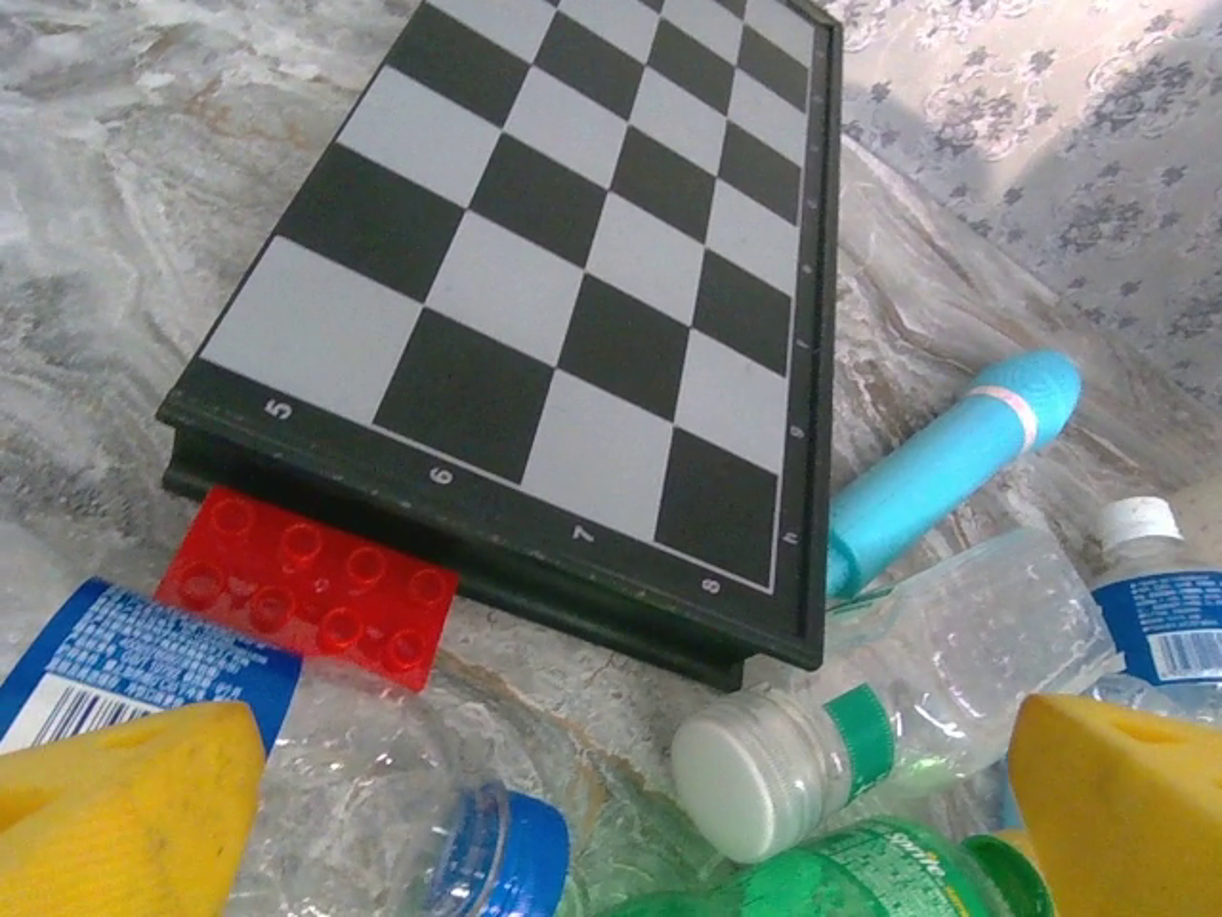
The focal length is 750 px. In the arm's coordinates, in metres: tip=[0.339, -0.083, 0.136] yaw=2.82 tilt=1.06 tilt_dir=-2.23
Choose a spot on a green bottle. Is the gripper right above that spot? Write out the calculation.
Green bottle: at (862, 870)
Spot straight below the gripper: (434, 798)
Offset right in the image ≈ 0.106 m
Offset up in the image ≈ -0.013 m
Image right, in the arm's axes = (cos(yaw), sin(yaw)) = (cos(2.82), sin(2.82)) = (-0.949, 0.316)
Image up, in the arm's axes = (-sin(yaw), cos(yaw)) = (-0.316, -0.949)
Move = offset right * image right + offset up * image up = 0.106 * (-0.949, 0.316) + (-0.013) * (-0.316, -0.949) = (-0.096, 0.046) m
New position = tip + move = (0.339, -0.083) + (-0.096, 0.046) = (0.243, -0.037) m
Distance to move = sqrt((-0.096)^2 + 0.046^2) = 0.106 m
Lined up (within 0.02 m)? 0.106 >= 0.02, so no
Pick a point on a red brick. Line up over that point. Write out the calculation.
Red brick: at (306, 581)
Spot straight below the gripper: (434, 798)
Offset right in the image ≈ -0.031 m
Offset up in the image ≈ 0.046 m
Image right, in the arm's axes = (cos(yaw), sin(yaw)) = (cos(2.82), sin(2.82)) = (-0.949, 0.316)
Image up, in the arm's axes = (-sin(yaw), cos(yaw)) = (-0.316, -0.949)
Move = offset right * image right + offset up * image up = -0.031 * (-0.949, 0.316) + 0.046 * (-0.316, -0.949) = (0.015, -0.053) m
New position = tip + move = (0.339, -0.083) + (0.015, -0.053) = (0.354, -0.136) m
Distance to move = sqrt(0.015^2 + (-0.053)^2) = 0.055 m
Lined up before moving (within 0.02 m)? 0.055 >= 0.02, so no
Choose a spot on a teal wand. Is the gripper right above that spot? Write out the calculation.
Teal wand: at (946, 469)
Spot straight below the gripper: (434, 798)
Offset right in the image ≈ 0.190 m
Offset up in the image ≈ 0.128 m
Image right, in the arm's axes = (cos(yaw), sin(yaw)) = (cos(2.82), sin(2.82)) = (-0.949, 0.316)
Image up, in the arm's axes = (-sin(yaw), cos(yaw)) = (-0.316, -0.949)
Move = offset right * image right + offset up * image up = 0.190 * (-0.949, 0.316) + 0.128 * (-0.316, -0.949) = (-0.221, -0.061) m
New position = tip + move = (0.339, -0.083) + (-0.221, -0.061) = (0.118, -0.144) m
Distance to move = sqrt((-0.221)^2 + (-0.061)^2) = 0.229 m
Lined up (within 0.02 m)? 0.229 >= 0.02, so no
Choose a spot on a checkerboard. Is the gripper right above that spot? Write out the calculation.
Checkerboard: at (554, 289)
Spot straight below the gripper: (434, 798)
Offset right in the image ≈ 0.018 m
Offset up in the image ≈ 0.140 m
Image right, in the arm's axes = (cos(yaw), sin(yaw)) = (cos(2.82), sin(2.82)) = (-0.949, 0.316)
Image up, in the arm's axes = (-sin(yaw), cos(yaw)) = (-0.316, -0.949)
Move = offset right * image right + offset up * image up = 0.018 * (-0.949, 0.316) + 0.140 * (-0.316, -0.949) = (-0.061, -0.127) m
New position = tip + move = (0.339, -0.083) + (-0.061, -0.127) = (0.278, -0.210) m
Distance to move = sqrt((-0.061)^2 + (-0.127)^2) = 0.141 m
Lined up (within 0.02 m)? 0.141 >= 0.02, so no
